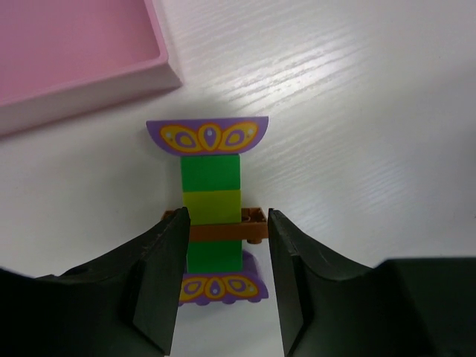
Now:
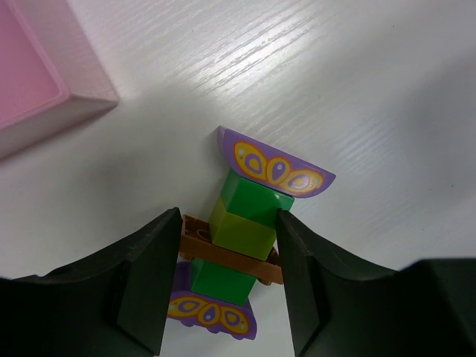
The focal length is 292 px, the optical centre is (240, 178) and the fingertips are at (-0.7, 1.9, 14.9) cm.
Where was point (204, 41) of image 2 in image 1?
[267, 43]
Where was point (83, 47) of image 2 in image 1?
[165, 32]
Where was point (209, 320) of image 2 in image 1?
[217, 293]
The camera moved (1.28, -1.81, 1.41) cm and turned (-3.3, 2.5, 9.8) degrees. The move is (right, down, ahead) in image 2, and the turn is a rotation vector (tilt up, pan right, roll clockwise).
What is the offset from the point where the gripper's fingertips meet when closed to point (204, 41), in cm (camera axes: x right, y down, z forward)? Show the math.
Same point in image 1: (267, 43)
Lens distortion: small
With the camera's turn undone = (267, 43) rotated by (3.3, -2.5, -9.8) degrees = (229, 21)
Shift in x = 229 − 204 = 25 px
Pixels from centre = 229 − 240 = -11 px
Depth = (focal length × move right − pixels from centre × move ahead) ÷ shift = (292 × 1.28 − (-11) × 1.41) ÷ 25 = (373.76 − (-15.51)) ÷ 25 = 389.27 ÷ 25 = 15.6 cm
Right of the camera = (x − centre x) × depth ÷ focal length = (204 − 240) × 15.6 ÷ 292 = -1.9 cm
Down from the camera = (y − centre y) × depth ÷ focal length = (41 − 178) × 15.6 ÷ 292 = -7.3 cm
From the fingertips = (right, down, depth) − fingertips = (-1.9, -7.3, 15.6) − (-0.7, 1.9, 14.9) = (-1.2, -9.2, 0.7) cm
Would the fingertips close on that exact spot? no
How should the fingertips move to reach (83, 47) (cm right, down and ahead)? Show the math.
Same point in image 1: (165, 32)
Lens distortion: small
With the camera's turn undone = (165, 32) rotated by (3.3, -2.5, -9.8) degrees = (122, 25)
Shift in x = 122 − 83 = 39 px
Pixels from centre = 122 − 240 = -118 px
Depth = (focal length × move right − pixels from centre × move ahead) ÷ shift = (292 × 1.28 − (-118) × 1.41) ÷ 39 = (373.76 − (-166.38)) ÷ 39 = 540.14 ÷ 39 = 13.8 cm
Right of the camera = (x − centre x) × depth ÷ focal length = (83 − 240) × 13.8 ÷ 292 = -7.4 cm
Down from the camera = (y − centre y) × depth ÷ focal length = (47 − 178) × 13.8 ÷ 292 = -6.2 cm
From the fingertips = (right, down, depth) − fingertips = (-7.4, -6.2, 13.8) − (-0.7, 1.9, 14.9) = (-6.7, -8.1, -1.1) cm
Would the fingertips close on that exact spot? no
